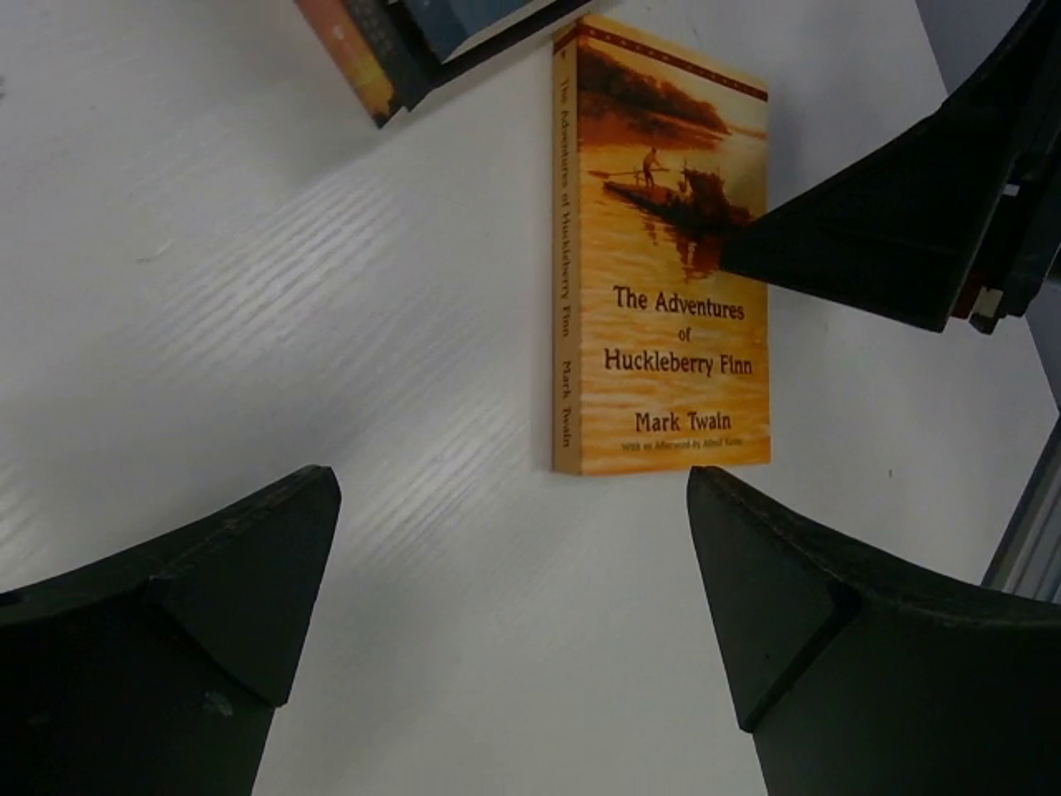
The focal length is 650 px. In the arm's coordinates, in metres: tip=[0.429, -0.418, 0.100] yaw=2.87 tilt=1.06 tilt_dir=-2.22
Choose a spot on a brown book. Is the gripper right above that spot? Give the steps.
Brown book: pixel (660, 352)
Spot straight below the gripper: (390, 468)
Error right in the picture ≈ 0.104 m
Error up in the picture ≈ 0.044 m
Picture right, in the arm's axes = (cos(yaw), sin(yaw)) = (cos(2.87), sin(2.87)) = (-0.963, 0.268)
Picture up, in the arm's axes = (-sin(yaw), cos(yaw)) = (-0.268, -0.963)
Move = error right * picture right + error up * picture up = 0.104 * (-0.963, 0.268) + 0.044 * (-0.268, -0.963) = (-0.112, -0.014) m
New position = tip + move = (0.429, -0.418) + (-0.112, -0.014) = (0.317, -0.432) m
Distance to move = sqrt((-0.112)^2 + (-0.014)^2) = 0.113 m
Lined up (within 0.02 m)? 0.113 >= 0.02, so no
